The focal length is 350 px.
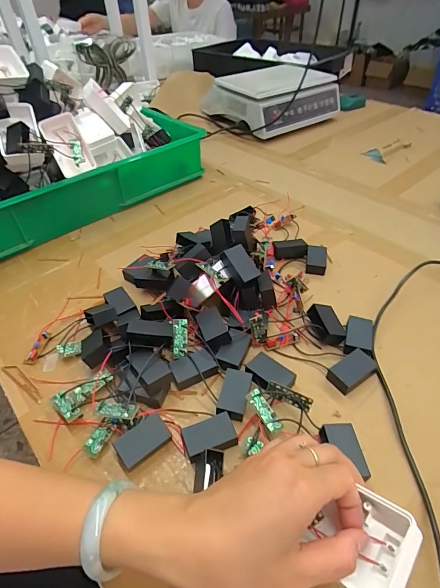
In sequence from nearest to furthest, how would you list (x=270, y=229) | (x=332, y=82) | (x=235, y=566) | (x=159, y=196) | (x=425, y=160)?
(x=235, y=566)
(x=270, y=229)
(x=159, y=196)
(x=425, y=160)
(x=332, y=82)

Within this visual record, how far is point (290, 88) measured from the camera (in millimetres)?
873

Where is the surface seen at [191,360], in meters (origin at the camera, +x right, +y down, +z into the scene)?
(-0.032, 0.074, 0.394)

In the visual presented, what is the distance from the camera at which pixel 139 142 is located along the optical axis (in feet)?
2.307

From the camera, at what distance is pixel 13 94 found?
1.728 feet

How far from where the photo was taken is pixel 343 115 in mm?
1008

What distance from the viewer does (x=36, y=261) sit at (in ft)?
1.838

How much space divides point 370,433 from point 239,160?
66.8 cm

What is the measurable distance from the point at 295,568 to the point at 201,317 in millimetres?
270

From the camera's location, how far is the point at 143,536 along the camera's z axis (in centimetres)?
21.1

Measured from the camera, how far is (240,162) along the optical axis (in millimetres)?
822

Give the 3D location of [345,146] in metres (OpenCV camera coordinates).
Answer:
(0.314, -0.370, 0.879)

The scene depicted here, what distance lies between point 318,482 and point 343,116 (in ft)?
3.426

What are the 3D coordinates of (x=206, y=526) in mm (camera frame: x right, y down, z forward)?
(-8, 139, 210)

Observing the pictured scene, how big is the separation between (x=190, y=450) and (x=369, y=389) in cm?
20.1

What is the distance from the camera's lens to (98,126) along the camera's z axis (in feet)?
1.985

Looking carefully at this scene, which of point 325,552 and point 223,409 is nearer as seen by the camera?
point 325,552

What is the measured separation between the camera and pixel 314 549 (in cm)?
21.6

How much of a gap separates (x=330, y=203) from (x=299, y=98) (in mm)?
392

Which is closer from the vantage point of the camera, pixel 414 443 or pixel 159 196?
pixel 414 443

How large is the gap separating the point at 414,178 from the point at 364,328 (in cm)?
48.4

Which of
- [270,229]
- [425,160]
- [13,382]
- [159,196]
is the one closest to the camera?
[13,382]

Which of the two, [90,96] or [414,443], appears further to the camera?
[90,96]
